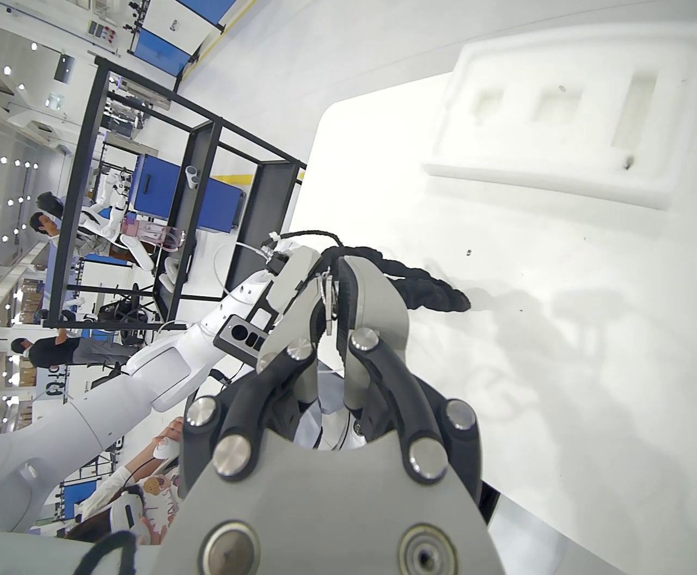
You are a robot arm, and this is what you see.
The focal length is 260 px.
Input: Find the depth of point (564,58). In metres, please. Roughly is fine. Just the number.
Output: 0.3
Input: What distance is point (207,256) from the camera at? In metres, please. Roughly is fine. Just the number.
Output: 3.0
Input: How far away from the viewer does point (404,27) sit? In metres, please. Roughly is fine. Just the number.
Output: 1.4
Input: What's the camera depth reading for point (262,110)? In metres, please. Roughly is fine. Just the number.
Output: 2.5
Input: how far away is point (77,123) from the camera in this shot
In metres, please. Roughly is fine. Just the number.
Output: 4.7
